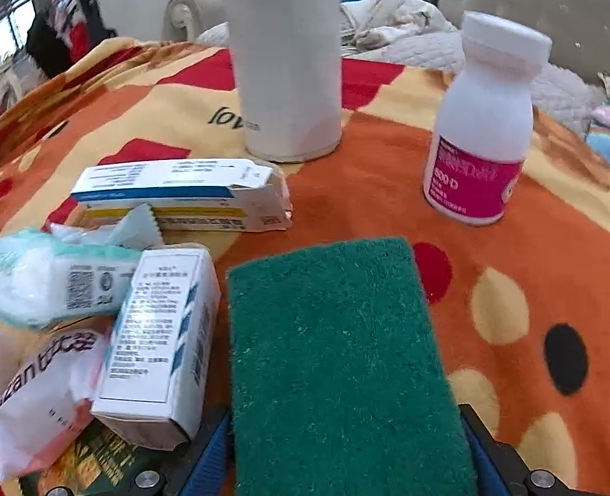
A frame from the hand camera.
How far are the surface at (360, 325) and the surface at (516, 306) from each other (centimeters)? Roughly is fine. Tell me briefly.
It comes to 8 cm.
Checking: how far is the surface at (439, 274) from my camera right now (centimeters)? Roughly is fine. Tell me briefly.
Estimated at 15 cm.
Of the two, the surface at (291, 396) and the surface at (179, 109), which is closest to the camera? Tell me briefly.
The surface at (291, 396) is closest.
